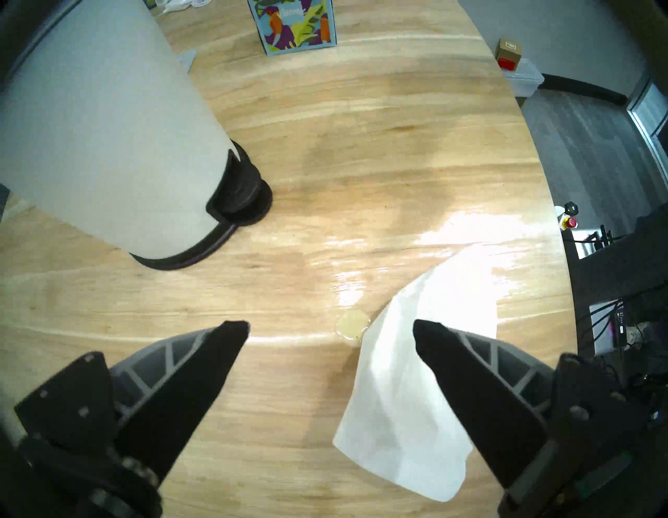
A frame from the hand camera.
Measured in 3D, the distance from the spot at pixel <219, 415> to the spot at pixel <424, 162> is 327mm.
The real-world distance between the spot at pixel <194, 233> and the spot at pixel <169, 231> is approximately 24mm.
The spot at pixel <546, 251> appears at a camera distance of 225mm.
The camera sees the spot at pixel <424, 162> at a depth of 270mm.
distance from the spot at pixel <534, 202> to the spot at pixel <546, 251> is roughly 54mm
Weighing the spot at pixel <433, 304> against the spot at pixel <534, 202> for camera distance, the nearer is the spot at pixel <433, 304>.
The range from the camera to the spot at pixel <219, 415> is 213mm.
